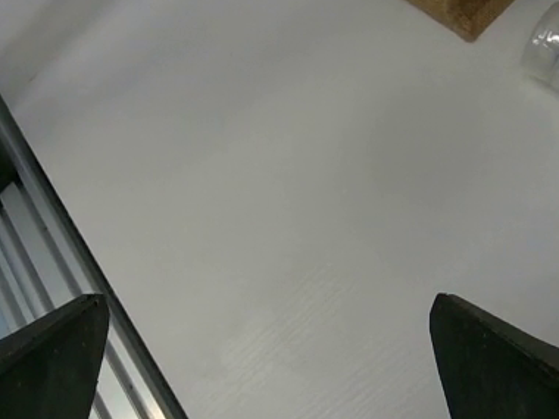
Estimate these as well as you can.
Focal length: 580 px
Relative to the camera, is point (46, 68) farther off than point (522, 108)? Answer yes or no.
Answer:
Yes
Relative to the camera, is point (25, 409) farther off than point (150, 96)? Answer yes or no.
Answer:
No
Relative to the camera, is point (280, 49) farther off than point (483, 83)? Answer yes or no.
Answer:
Yes
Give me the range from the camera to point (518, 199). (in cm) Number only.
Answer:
38.1
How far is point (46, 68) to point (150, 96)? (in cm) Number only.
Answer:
15.2
